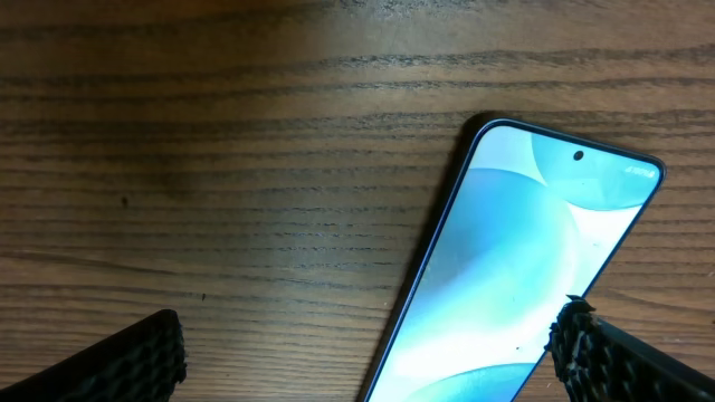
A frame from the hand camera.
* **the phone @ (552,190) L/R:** right
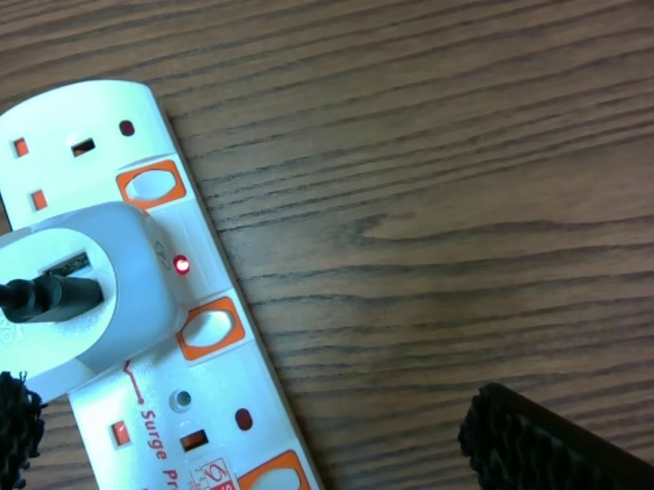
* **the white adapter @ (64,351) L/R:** left
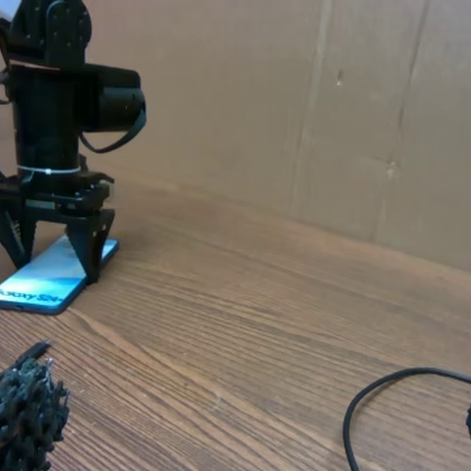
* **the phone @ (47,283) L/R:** left
